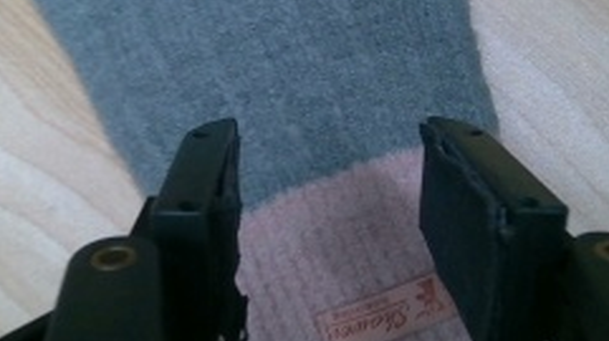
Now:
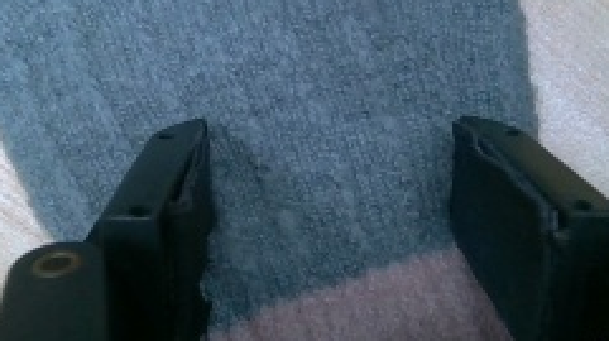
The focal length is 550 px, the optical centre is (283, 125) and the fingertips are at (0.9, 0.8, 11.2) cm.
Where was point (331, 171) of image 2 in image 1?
[324, 94]
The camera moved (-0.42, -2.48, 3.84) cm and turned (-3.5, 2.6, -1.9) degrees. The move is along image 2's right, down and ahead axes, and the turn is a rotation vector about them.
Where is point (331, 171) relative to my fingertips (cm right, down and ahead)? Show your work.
Match in image 1: (324, 94)
Lens distortion: small
Corrected for the turn = (324, 94) rotated by (3.5, -2.6, 1.9) degrees = (301, 61)
Shift in y = 61 − 171 = -110 px
Pixels from centre = 61 − 125 = -64 px
Depth = (focal length × move down − pixels from centre × move ahead) ÷ shift = (550 × (-2.48) − (-64) × 3.84) ÷ (-110) = (-1364 − (-245.76)) ÷ (-110) = -1118.24 ÷ (-110) = 10.2 cm
Right of the camera = (x − centre x) × depth ÷ focal length = (331 − 283) × 10.2 ÷ 550 = 0.9 cm
Down from the camera = (y − centre y) × depth ÷ focal length = (171 − 125) × 10.2 ÷ 550 = 0.9 cm
Offset = (right, down, depth) − fingertips = (0.9, 0.9, 10.2) − (0.9, 0.8, 11.2) = (0.0, 0.1, -1.0) cm
Would closing now pinch that exact spot? yes
